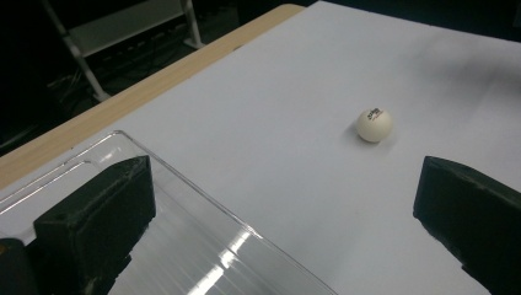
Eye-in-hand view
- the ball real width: 4.2 cm
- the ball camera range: 30.1 cm
